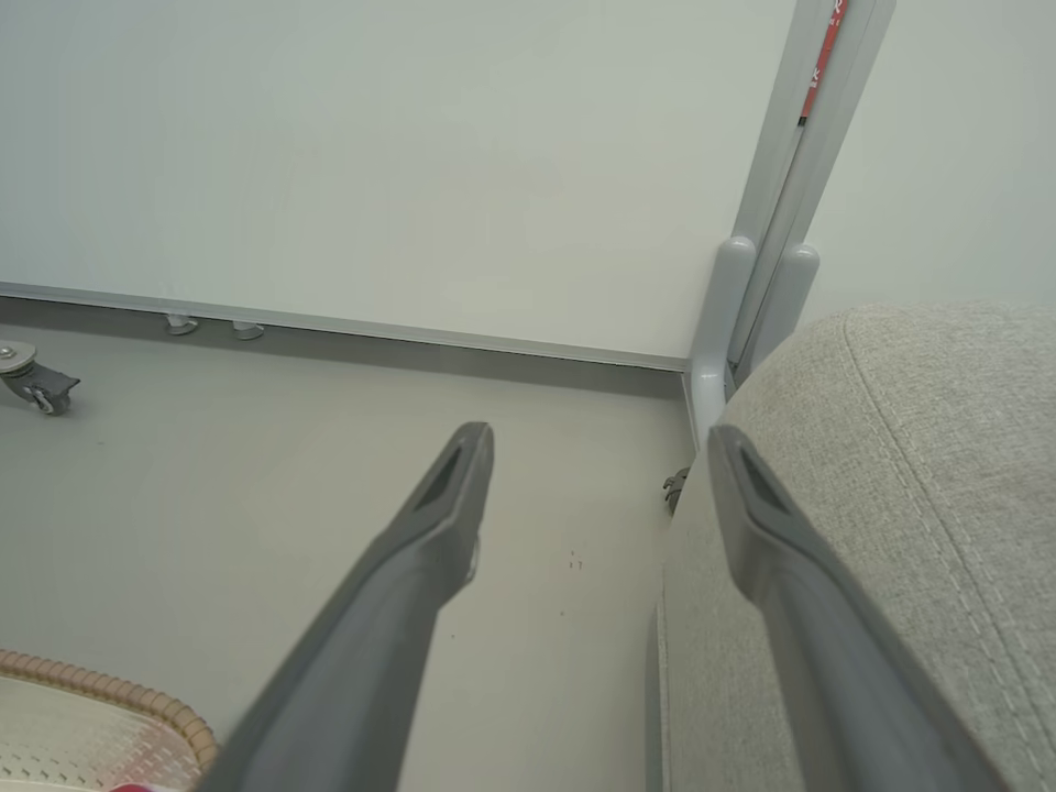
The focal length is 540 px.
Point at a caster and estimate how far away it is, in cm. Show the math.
Pixel: (40, 386)
Edge pixels: (2, 373), (69, 399)
Size in the image = sqrt((69 - 2)^2 + (399 - 373)^2) = 72 px
Actual size ≈ 7.1 cm
Depth = focal length * actual size / size in the image = 540 * 7.1 / 72 = 53.2 cm
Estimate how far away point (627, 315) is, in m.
0.612
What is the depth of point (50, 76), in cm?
47.7
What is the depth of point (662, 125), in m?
0.490
